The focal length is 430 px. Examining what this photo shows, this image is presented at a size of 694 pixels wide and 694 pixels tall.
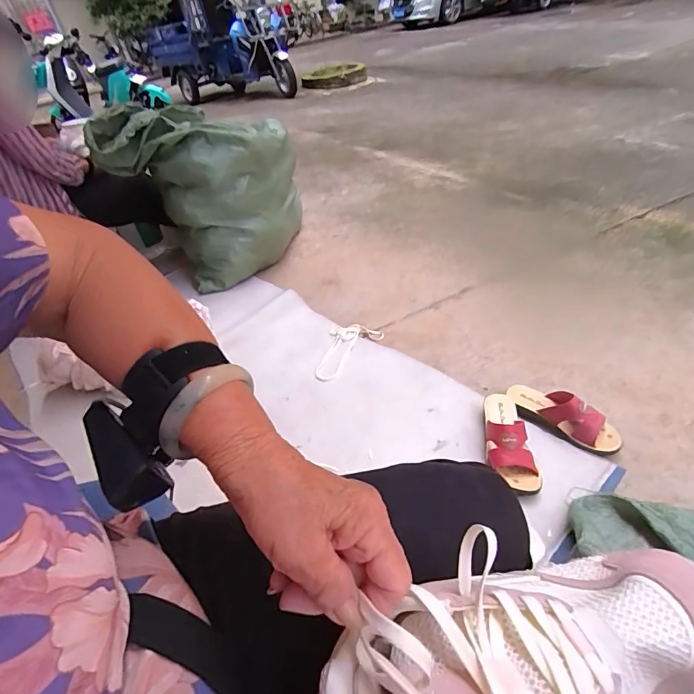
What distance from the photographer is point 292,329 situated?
1.265 meters

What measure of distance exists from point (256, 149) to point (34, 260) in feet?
3.901

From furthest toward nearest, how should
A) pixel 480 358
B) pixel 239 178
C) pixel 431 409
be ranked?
pixel 239 178 > pixel 480 358 > pixel 431 409

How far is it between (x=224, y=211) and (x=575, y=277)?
1095 millimetres

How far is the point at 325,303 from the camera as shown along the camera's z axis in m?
1.425

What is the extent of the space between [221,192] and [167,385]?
1.207 meters

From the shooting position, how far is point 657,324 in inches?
44.34

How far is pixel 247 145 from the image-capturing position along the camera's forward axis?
50.30 inches

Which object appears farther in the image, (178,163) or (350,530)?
(178,163)

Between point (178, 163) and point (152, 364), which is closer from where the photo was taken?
point (152, 364)

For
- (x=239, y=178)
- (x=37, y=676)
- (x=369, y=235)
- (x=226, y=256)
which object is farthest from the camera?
(x=369, y=235)

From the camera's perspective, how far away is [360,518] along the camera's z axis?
8.63 inches

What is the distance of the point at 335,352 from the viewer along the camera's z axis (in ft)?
3.874

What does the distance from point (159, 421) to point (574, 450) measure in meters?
0.825

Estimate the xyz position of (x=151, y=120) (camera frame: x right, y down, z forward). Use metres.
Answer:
(-0.567, -0.658, 1.248)

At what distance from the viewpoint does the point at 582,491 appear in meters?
0.773

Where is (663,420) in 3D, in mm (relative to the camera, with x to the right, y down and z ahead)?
(650, 151, 882)

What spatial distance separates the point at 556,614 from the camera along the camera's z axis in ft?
0.775

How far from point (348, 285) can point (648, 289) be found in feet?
2.961

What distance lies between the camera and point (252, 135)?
1.291m

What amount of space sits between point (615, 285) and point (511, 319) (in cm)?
41.1

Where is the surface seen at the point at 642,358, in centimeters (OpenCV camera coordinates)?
(69.6, 2.8, 101.3)

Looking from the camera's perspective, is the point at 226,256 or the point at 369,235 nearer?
the point at 226,256
